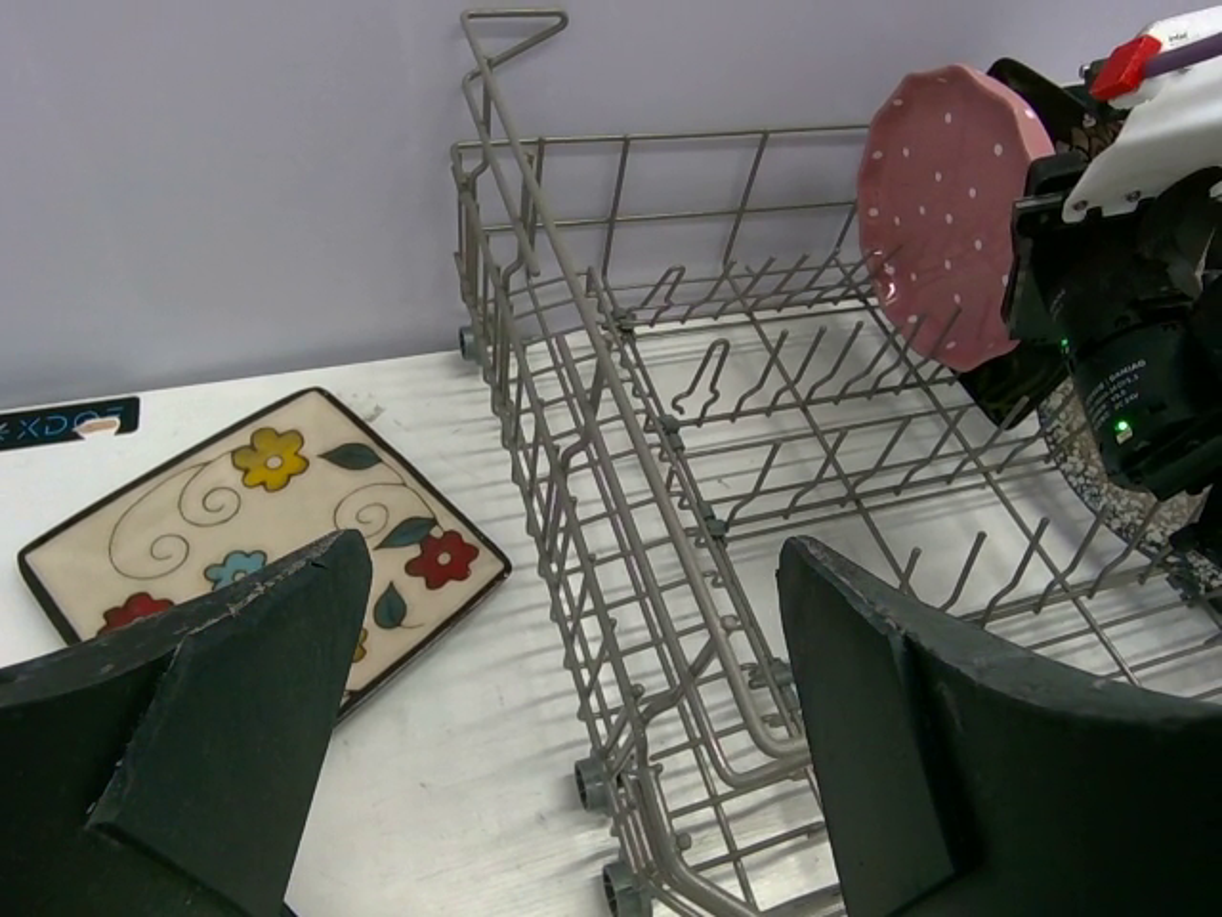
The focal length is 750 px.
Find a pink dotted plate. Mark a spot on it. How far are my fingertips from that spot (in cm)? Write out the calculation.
Where the fingertips would meet: at (569, 550), depth ≈ 14.9 cm
Pink dotted plate: at (951, 144), depth ≈ 47.3 cm
Ahead = object depth - fingertip depth = 47.3 - 14.9 = 32.4 cm
Right of the fingertips ≈ 23.1 cm
Down from the fingertips ≈ -22.1 cm
Straight-line distance = sqrt(ahead^2 + right^2 + down^2) = sqrt(32.4^2 + 23.1^2 + (-22.1)^2) = 45.5 cm
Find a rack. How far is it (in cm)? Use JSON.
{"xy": [707, 390], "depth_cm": 57.9}
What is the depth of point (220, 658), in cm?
9.4
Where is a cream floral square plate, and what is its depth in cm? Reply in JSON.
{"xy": [298, 472], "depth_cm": 50.1}
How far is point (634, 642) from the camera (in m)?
0.45
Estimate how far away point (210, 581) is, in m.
0.45
